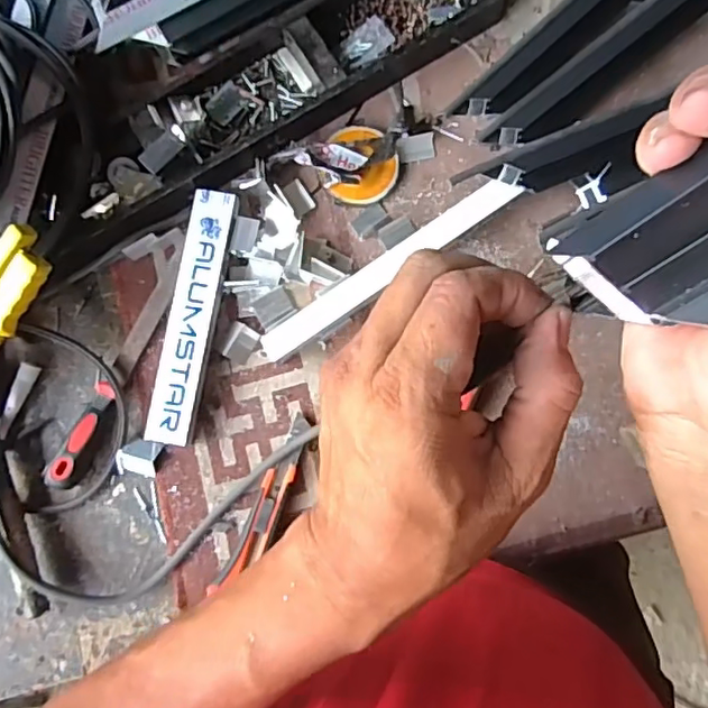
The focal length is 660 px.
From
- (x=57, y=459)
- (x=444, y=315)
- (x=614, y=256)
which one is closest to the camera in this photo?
(x=614, y=256)

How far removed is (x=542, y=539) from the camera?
585 millimetres

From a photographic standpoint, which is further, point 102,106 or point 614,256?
point 102,106

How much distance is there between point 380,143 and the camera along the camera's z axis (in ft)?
2.074

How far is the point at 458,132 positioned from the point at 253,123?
208 millimetres

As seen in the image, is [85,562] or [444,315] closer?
[444,315]

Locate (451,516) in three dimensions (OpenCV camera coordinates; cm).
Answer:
(3.3, 5.4, 22.0)

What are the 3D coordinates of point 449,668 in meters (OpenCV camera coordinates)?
(0.044, 0.144, 0.304)

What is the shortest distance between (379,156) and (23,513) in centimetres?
47.5

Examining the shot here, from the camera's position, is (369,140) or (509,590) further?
(369,140)

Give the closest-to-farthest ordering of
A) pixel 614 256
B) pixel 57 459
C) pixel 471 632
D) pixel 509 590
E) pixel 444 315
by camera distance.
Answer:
pixel 614 256, pixel 444 315, pixel 471 632, pixel 509 590, pixel 57 459

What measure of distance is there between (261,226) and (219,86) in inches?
6.03

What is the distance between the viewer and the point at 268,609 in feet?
0.868

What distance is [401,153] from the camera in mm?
654

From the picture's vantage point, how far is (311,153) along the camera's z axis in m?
0.624

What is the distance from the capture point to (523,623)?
0.368 m

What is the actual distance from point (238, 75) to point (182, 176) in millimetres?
128

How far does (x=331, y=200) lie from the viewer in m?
0.656

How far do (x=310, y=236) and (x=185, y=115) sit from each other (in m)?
0.172

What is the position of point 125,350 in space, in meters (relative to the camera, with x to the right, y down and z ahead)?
(-0.221, -0.004, 0.640)

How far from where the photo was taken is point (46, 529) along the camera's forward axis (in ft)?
2.034

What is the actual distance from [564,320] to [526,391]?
0.094 feet

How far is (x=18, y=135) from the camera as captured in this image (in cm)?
58.4
